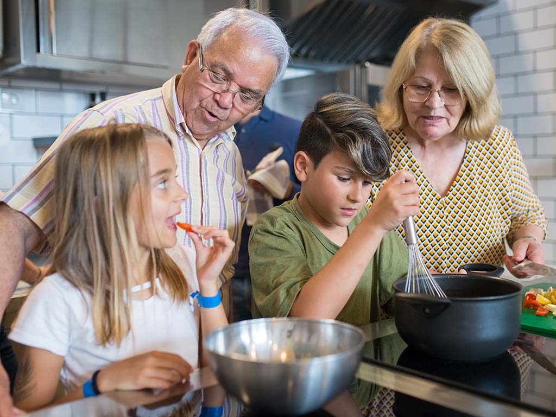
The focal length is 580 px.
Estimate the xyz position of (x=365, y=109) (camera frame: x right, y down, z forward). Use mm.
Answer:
(195, -221, 1303)

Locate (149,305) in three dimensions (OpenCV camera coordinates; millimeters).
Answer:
(-229, 173, 1042)

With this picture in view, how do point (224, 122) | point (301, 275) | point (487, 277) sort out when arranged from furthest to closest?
point (224, 122), point (301, 275), point (487, 277)

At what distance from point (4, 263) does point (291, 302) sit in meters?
0.54

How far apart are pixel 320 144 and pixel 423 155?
489 mm

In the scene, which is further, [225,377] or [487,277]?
[487,277]

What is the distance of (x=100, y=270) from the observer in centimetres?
98

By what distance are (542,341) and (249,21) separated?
881mm

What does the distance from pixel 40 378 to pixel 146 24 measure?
2.05m

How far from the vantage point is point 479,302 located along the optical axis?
0.78 meters

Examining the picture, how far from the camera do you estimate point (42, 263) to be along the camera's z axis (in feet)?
8.40

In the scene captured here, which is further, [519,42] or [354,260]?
[519,42]

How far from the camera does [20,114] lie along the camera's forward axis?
106 inches

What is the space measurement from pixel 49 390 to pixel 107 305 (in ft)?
0.51

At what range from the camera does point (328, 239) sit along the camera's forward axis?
1.28 m

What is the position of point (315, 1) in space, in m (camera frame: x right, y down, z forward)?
(0.18, -1.01, 2.85)

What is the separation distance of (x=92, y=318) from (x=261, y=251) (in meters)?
0.38

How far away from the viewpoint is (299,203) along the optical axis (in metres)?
1.33

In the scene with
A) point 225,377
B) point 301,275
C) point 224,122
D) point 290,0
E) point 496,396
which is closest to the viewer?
point 225,377

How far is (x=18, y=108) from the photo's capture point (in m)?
2.67

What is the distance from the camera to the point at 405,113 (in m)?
1.63

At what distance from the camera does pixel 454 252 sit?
157 cm

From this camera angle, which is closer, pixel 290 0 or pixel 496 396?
pixel 496 396
